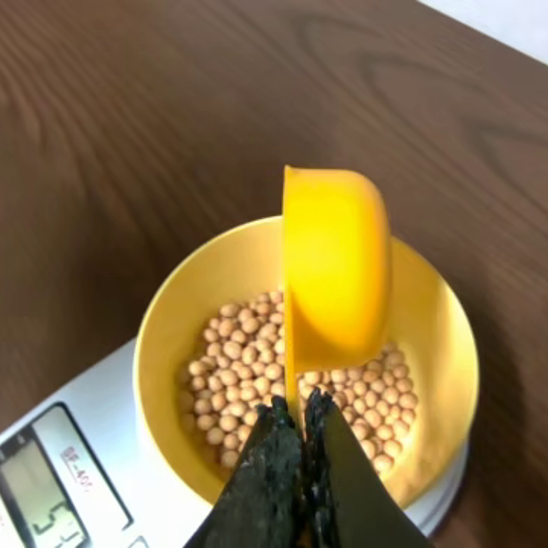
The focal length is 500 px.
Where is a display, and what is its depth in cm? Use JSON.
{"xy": [32, 481], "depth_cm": 21.2}
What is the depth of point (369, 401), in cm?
19.8
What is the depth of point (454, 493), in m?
0.201
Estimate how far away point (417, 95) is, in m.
0.377
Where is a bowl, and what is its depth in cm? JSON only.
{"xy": [232, 268], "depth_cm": 20.7}
